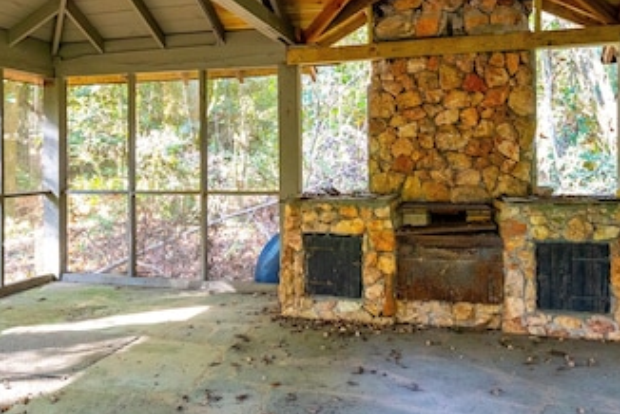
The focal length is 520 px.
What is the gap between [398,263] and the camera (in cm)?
518

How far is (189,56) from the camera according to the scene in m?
6.26

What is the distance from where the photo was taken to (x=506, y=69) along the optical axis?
544 cm

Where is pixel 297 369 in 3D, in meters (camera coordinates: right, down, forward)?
(-0.11, 1.20, 3.97)

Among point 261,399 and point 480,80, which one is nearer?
point 261,399

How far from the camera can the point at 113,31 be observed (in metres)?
6.32

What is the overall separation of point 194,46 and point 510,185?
3946 millimetres

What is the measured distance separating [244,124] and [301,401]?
4794 mm

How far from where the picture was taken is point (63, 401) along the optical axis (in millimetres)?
3326

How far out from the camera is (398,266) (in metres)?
5.19

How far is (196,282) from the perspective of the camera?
6.47m

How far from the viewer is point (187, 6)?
583cm

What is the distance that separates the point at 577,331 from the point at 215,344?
3.16 m

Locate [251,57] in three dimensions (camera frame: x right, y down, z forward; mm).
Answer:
(-706, -1783, 6070)

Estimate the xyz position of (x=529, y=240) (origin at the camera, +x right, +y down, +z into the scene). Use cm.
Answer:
(196, 29, 492)

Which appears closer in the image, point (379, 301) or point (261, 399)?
point (261, 399)

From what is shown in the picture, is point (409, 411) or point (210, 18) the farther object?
point (210, 18)

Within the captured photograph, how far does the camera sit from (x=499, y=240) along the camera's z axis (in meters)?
5.01

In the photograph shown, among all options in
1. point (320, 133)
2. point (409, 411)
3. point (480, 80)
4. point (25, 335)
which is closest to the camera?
point (409, 411)

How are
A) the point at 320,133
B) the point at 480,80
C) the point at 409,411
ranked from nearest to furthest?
the point at 409,411 → the point at 480,80 → the point at 320,133

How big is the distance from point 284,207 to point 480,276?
212 centimetres

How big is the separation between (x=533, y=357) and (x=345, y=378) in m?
1.58

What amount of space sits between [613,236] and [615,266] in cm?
26
